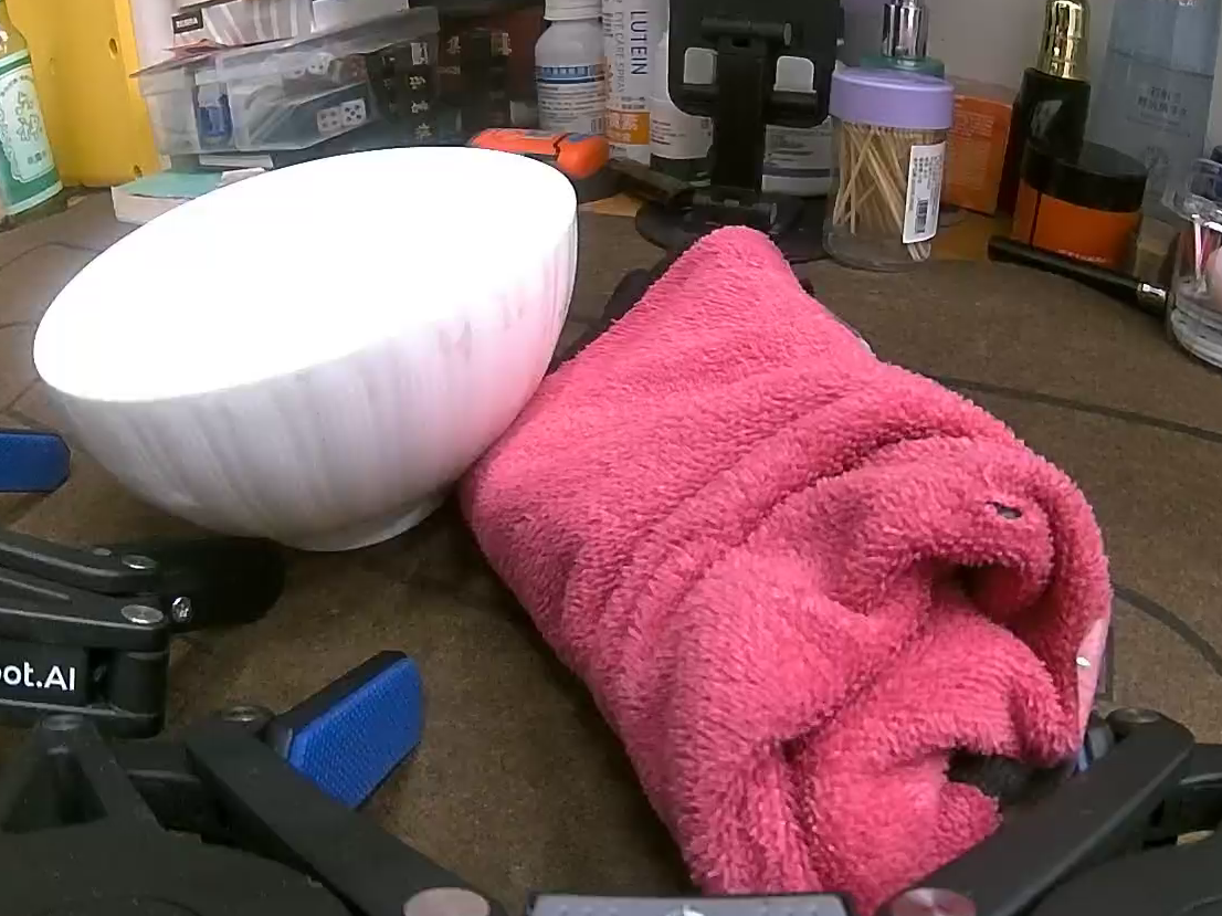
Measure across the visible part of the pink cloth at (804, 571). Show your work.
True size ≈ 6.6 cm
Edge pixels: (621, 737), (983, 411)
Size in pixels = √((983 − 621)² + (737 − 411)²) = 487 px
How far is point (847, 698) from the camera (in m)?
0.093
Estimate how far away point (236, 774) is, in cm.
7.1
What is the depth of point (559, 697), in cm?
15.6
